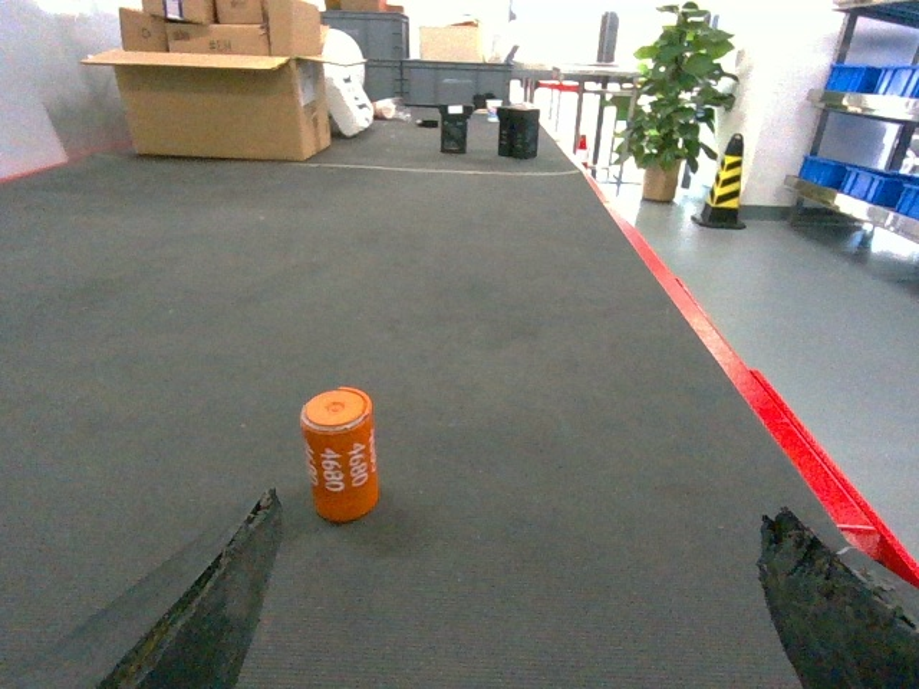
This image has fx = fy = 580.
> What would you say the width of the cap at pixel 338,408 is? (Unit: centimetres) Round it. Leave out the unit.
4
